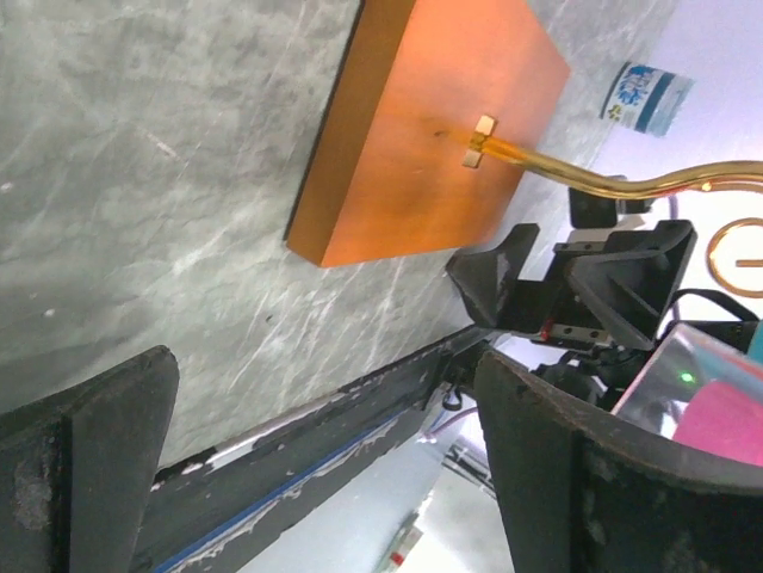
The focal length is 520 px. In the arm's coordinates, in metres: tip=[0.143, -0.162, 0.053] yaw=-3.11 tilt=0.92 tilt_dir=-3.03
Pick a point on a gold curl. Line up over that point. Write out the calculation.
Gold curl: pixel (730, 176)
Spot straight below the gripper: (207, 274)
Gap right in the picture ≈ 0.158 m
Gap up in the picture ≈ 0.007 m
Picture right, in the arm's axes = (cos(yaw), sin(yaw)) = (cos(-3.11), sin(-3.11)) = (-1.000, -0.032)
Picture up, in the arm's axes = (-sin(yaw), cos(yaw)) = (0.032, -1.000)
Move = gap right · picture right + gap up · picture up = 0.158 · (-1.000, -0.032) + 0.007 · (0.032, -1.000) = (-0.158, -0.012) m
Target = tip + move = (0.143, -0.162) + (-0.158, -0.012) = (-0.015, -0.174) m
Length of the move = √((-0.158)² + (-0.012)²) = 0.158 m
Already lined up (within 0.02 m)? 0.158 ≥ 0.02, so no
